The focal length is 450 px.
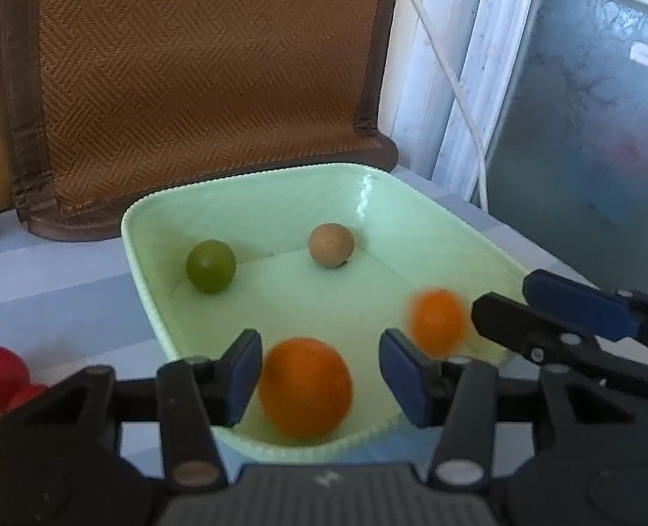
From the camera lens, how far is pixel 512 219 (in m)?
0.475

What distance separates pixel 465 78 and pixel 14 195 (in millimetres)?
464

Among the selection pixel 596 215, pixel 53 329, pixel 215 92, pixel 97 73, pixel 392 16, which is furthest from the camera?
pixel 392 16

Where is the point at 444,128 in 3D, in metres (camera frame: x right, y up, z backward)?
(0.143, 0.159, -0.499)

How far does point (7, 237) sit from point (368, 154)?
0.348 meters

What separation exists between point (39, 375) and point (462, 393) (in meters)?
0.198

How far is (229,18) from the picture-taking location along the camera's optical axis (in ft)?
1.053

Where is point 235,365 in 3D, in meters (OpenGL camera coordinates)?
(-0.023, -0.027, -0.113)

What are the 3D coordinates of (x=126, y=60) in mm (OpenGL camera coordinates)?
(-152, 152, -291)

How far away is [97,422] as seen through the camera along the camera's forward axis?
70 mm

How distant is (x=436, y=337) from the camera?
0.212 metres

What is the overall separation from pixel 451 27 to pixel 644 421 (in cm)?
48.5

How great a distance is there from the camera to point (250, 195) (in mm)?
263

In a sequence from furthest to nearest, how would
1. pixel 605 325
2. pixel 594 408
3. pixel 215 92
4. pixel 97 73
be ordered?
pixel 215 92, pixel 97 73, pixel 605 325, pixel 594 408

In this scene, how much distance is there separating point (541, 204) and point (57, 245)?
457mm

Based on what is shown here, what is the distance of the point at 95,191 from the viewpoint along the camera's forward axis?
32.6cm

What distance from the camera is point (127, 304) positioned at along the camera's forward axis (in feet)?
0.782

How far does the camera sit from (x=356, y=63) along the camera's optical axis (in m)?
0.434

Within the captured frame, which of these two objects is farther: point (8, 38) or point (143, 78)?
point (143, 78)

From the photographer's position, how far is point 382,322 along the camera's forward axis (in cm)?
25.2

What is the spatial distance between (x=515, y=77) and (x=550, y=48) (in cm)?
5.4

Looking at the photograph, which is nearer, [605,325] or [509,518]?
[509,518]

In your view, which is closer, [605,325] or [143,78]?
[605,325]
